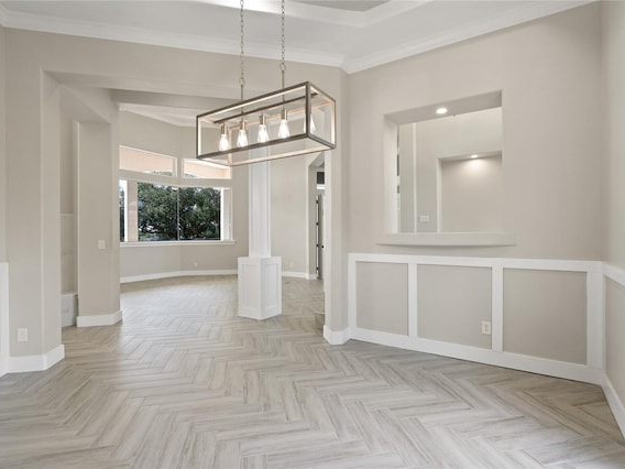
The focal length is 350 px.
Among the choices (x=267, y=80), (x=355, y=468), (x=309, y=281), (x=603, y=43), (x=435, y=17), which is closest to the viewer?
(x=355, y=468)

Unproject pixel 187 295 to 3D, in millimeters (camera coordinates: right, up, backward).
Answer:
(-2258, -1106, -6389)

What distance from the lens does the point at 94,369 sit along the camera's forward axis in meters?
3.10

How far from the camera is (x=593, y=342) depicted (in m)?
2.63

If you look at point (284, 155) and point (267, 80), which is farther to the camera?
point (267, 80)

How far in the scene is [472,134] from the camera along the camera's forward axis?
17.6 feet

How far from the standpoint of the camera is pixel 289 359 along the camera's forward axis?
328 cm

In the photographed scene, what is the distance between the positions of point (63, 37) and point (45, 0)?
33 centimetres

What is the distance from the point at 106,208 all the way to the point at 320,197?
529 cm

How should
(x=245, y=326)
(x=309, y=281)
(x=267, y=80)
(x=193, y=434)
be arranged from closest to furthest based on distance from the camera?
(x=193, y=434), (x=267, y=80), (x=245, y=326), (x=309, y=281)

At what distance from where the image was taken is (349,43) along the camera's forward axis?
11.4 feet

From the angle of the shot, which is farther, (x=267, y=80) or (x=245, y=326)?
(x=245, y=326)

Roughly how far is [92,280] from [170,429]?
3140 mm

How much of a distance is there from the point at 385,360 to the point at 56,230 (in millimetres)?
3300

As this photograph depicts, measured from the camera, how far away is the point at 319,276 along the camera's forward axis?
28.3ft

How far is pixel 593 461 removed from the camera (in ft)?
5.80

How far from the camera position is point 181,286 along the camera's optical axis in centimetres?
738

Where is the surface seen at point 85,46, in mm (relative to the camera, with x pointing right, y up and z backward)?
(-2046, 1692, -3200)

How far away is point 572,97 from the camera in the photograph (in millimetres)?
2692

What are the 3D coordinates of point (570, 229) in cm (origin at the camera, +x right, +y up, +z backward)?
(204, 4, -272)

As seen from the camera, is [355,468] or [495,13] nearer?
[355,468]

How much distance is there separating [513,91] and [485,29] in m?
0.63

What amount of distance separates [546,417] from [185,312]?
444cm
